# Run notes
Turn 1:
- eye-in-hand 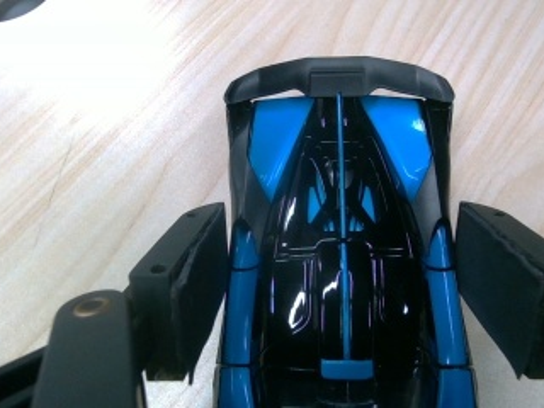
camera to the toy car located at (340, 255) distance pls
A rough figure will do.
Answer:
83 mm
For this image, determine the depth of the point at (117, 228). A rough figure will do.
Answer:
139 mm
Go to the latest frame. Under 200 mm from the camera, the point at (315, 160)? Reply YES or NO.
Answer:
YES
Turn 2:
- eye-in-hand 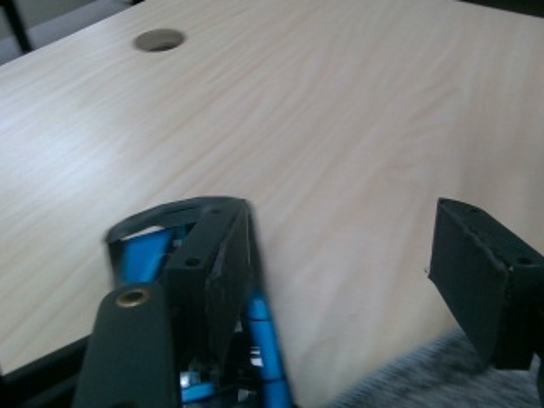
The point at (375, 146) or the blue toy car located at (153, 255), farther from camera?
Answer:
the point at (375, 146)
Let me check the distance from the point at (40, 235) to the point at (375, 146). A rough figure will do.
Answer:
212 mm
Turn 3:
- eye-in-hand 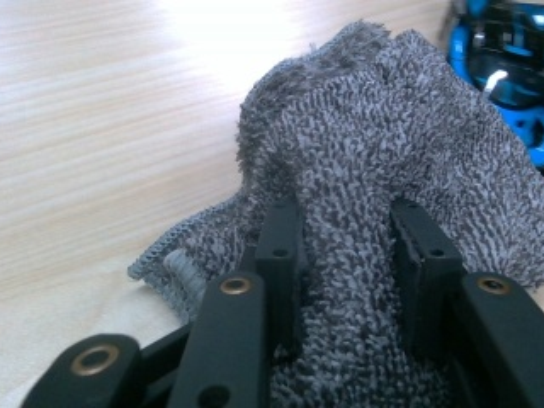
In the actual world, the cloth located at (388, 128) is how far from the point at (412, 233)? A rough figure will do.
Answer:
31 mm
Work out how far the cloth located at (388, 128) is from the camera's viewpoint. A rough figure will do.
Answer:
92 mm
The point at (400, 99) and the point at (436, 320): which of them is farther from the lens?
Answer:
the point at (400, 99)
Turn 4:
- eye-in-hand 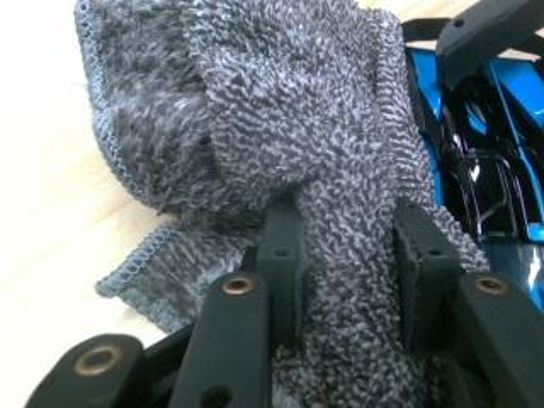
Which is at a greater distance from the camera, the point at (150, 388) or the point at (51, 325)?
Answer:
the point at (51, 325)
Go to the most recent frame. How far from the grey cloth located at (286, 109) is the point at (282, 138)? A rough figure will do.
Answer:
7 mm
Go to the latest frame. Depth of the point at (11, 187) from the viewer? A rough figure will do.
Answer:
131 mm
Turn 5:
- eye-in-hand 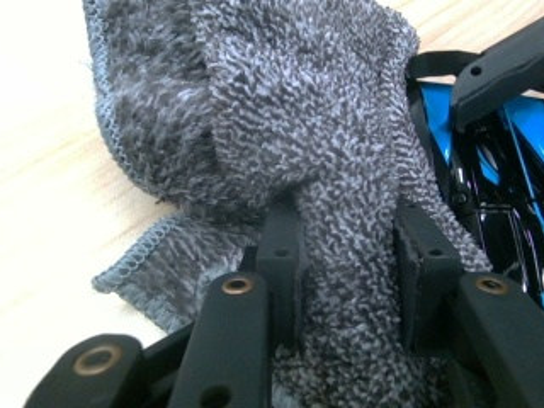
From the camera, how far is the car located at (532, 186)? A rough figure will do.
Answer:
109 mm
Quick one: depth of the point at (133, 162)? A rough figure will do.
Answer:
92 mm
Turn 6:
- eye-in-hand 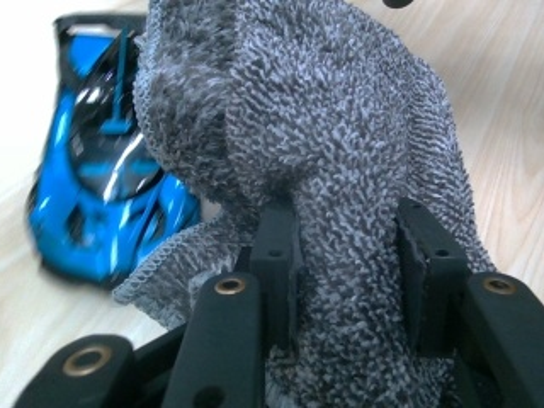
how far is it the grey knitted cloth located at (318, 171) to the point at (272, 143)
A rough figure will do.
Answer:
12 mm
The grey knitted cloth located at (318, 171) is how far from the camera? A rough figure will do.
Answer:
82 mm
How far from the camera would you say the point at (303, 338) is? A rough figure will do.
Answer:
76 mm
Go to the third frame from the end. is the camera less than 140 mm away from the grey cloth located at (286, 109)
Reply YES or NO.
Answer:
YES
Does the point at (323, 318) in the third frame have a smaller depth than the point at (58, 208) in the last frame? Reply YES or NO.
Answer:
YES
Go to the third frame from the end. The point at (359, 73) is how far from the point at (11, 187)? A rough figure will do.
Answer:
119 mm
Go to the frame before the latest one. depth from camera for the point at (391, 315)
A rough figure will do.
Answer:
78 mm
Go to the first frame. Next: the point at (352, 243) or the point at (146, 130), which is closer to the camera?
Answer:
the point at (352, 243)
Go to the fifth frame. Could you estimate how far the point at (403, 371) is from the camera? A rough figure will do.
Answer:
75 mm
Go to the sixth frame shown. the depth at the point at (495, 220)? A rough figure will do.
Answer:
213 mm
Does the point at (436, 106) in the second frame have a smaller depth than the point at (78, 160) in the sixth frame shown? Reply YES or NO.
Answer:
NO
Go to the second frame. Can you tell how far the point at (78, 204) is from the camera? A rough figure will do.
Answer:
231 mm
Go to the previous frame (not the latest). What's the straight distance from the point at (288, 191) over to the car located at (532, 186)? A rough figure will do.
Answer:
81 mm
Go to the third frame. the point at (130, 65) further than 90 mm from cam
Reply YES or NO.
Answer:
YES
